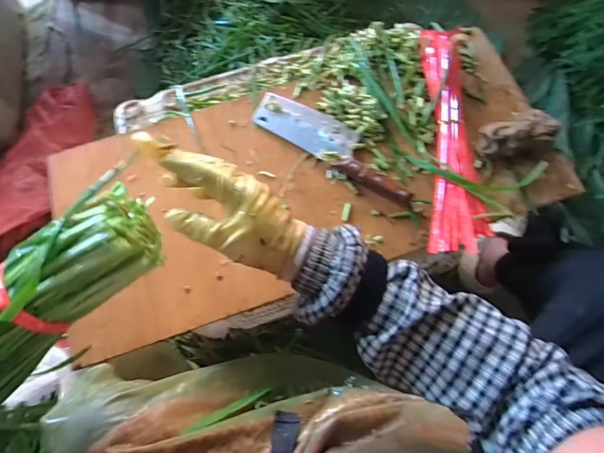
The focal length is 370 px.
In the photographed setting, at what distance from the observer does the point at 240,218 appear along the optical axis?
0.995 ft

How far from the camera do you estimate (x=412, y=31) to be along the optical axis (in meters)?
0.618

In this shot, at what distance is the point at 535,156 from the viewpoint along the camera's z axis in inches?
21.44

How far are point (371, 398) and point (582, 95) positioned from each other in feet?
3.074

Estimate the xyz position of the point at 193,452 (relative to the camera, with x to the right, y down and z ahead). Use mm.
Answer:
(-114, 236, 397)

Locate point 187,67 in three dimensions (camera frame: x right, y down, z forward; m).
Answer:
(-0.314, -0.435, 0.972)

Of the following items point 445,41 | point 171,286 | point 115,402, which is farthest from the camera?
point 445,41

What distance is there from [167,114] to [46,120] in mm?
590

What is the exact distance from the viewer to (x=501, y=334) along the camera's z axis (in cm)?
29.9

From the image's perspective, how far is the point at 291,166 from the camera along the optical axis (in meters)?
0.569

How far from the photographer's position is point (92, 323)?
0.504 m

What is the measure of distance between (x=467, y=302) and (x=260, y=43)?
84.3 centimetres

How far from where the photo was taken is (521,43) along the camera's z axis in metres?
1.084

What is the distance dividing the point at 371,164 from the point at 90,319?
1.513ft

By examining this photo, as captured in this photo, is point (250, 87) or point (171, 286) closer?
point (171, 286)

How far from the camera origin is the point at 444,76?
22.29 inches

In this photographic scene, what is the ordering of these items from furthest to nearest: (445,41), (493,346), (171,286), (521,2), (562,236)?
(521,2) → (562,236) → (445,41) → (171,286) → (493,346)

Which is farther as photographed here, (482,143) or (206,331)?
(206,331)

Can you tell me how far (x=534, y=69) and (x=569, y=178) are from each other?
0.684 metres

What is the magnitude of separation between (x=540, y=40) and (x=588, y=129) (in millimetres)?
301

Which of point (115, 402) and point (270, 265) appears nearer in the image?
point (270, 265)

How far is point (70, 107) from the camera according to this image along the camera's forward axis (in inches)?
39.45

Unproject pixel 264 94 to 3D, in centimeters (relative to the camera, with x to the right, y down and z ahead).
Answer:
(-6.5, -22.4, 60.8)
